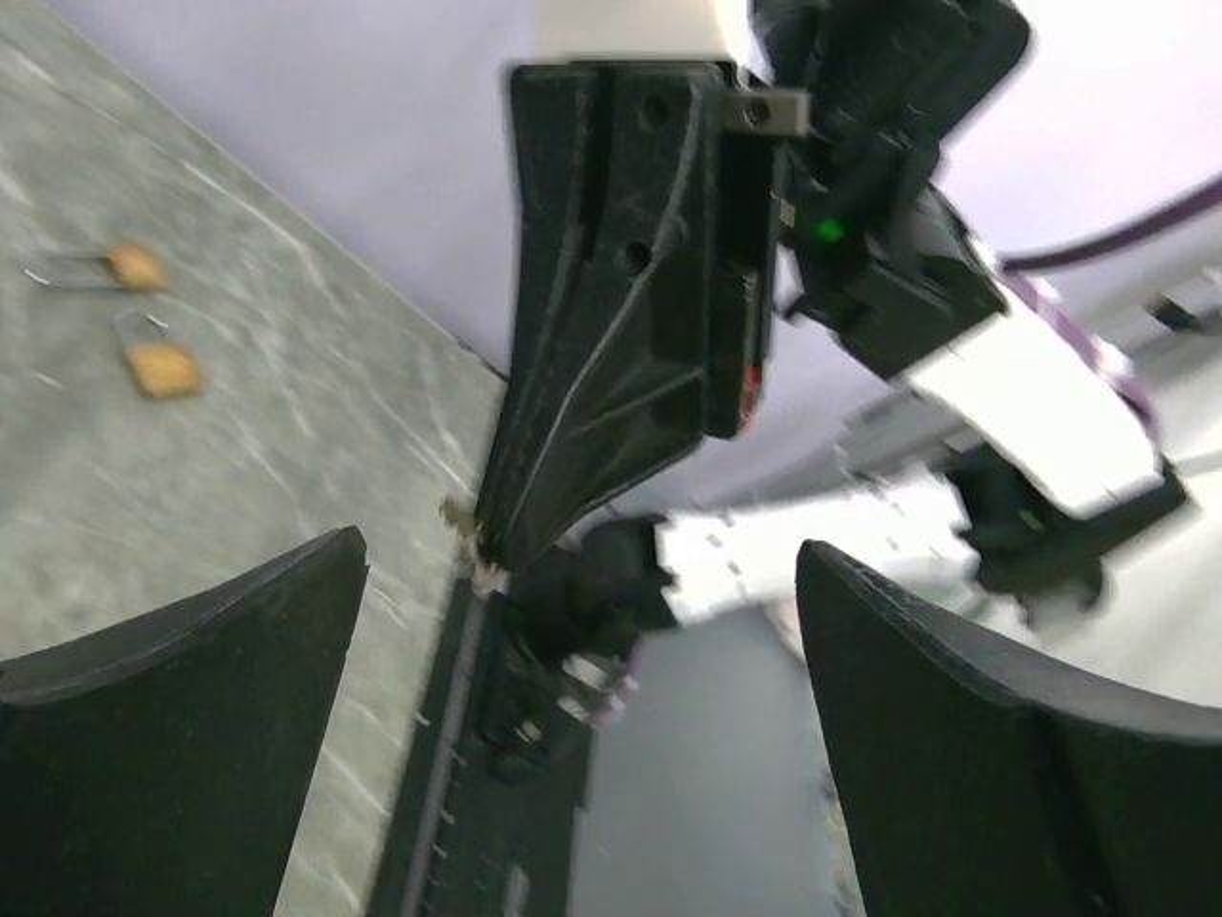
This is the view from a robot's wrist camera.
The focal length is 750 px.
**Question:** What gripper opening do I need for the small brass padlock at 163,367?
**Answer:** 0.032 m

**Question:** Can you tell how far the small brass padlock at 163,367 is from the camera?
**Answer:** 0.452 m

